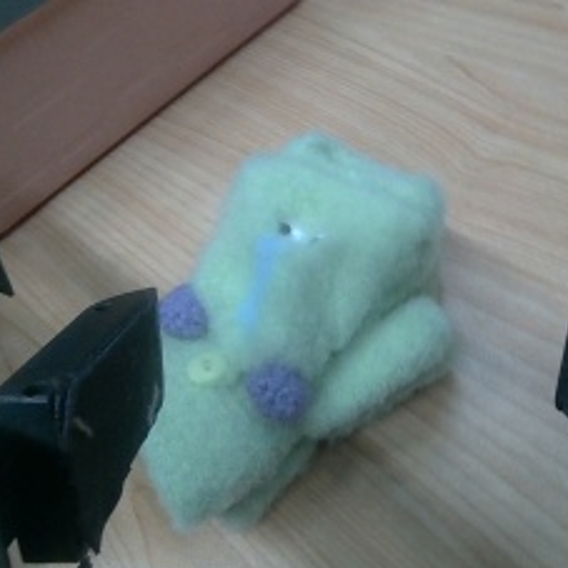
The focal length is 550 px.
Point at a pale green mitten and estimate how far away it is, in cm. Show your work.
Pixel: (306, 326)
Edge pixels: (192, 524), (400, 173)
Size in the image = √((400 − 192)² + (524 − 173)²) = 408 px
Physical size ≈ 11.7 cm
Distance = focal length × physical size / size in the image = 550 × 11.7 / 408 = 15.8 cm
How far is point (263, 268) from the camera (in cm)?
15.5
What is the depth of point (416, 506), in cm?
15.4
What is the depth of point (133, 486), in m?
0.173
